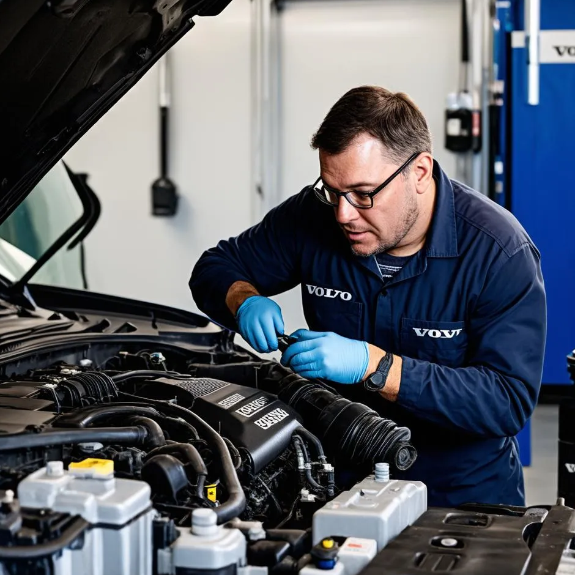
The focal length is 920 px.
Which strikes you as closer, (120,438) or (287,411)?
(120,438)

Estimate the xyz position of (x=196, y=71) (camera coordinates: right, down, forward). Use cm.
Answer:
(-53, -124, 527)

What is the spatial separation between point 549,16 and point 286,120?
5.02ft

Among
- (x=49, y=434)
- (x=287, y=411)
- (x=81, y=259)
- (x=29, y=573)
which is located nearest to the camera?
(x=29, y=573)

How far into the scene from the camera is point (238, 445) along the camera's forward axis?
1.64 meters

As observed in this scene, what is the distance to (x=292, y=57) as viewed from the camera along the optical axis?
5.24 metres

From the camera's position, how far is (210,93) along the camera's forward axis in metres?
5.28

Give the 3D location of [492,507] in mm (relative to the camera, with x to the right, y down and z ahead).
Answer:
(393, 421, 1755)

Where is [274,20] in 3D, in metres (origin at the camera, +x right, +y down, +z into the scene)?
(-0.07, -1.51, 5.20)

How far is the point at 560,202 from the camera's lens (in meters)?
4.94

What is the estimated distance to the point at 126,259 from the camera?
554cm

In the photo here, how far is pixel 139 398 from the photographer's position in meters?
1.76

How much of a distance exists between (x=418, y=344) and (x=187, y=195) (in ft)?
11.4

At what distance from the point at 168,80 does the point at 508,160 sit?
1.97 metres

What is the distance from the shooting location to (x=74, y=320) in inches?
96.2

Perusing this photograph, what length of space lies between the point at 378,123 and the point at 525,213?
3.18 metres

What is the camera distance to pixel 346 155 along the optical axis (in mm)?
1959

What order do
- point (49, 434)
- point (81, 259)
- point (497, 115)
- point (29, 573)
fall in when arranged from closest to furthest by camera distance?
point (29, 573) → point (49, 434) → point (81, 259) → point (497, 115)

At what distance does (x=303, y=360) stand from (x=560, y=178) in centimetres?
341

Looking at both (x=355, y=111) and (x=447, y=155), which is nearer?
(x=355, y=111)

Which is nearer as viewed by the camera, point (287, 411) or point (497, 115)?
point (287, 411)

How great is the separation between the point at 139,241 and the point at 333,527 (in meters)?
4.31

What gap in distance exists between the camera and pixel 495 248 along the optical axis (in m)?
2.07
